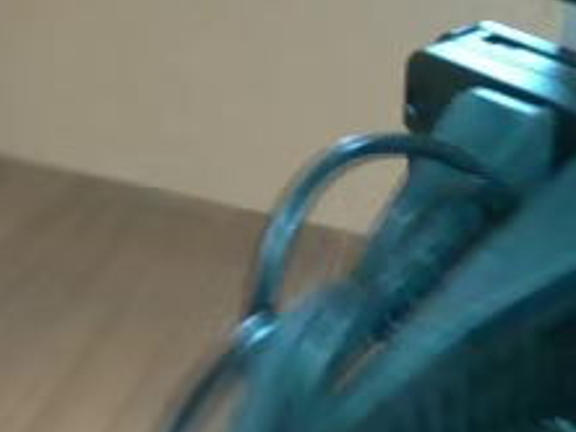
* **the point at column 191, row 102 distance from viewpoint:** 34.2 inches
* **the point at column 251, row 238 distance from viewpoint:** 34.0 inches
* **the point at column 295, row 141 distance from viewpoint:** 33.9 inches
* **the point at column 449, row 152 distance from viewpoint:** 5.9 inches
